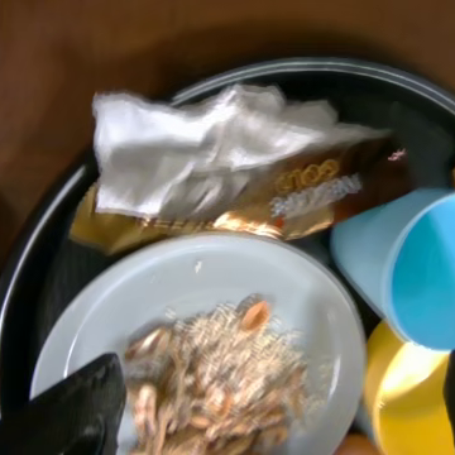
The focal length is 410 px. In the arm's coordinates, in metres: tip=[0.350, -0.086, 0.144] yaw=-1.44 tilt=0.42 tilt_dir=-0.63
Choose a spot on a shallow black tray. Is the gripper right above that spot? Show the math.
Shallow black tray: pixel (381, 96)
Going straight down, the gripper lands at: (212, 250)
Gap right in the image ≈ 0.100 m
Gap up in the image ≈ 0.089 m
Image right, in the arm's axes = (cos(yaw), sin(yaw)) = (cos(-1.44), sin(-1.44)) = (0.130, -0.991)
Image up, in the arm's axes = (-sin(yaw), cos(yaw)) = (0.991, 0.130)
Move = gap right × image right + gap up × image up = 0.100 × (0.130, -0.991) + 0.089 × (0.991, 0.130) = (0.101, -0.088) m
Goal = tip + move = (0.350, -0.086) + (0.101, -0.088) = (0.451, -0.174) m
Length of the move = √(0.101² + (-0.088)²) = 0.134 m
Lined up (within 0.02 m)? 0.134 ≥ 0.02, so no
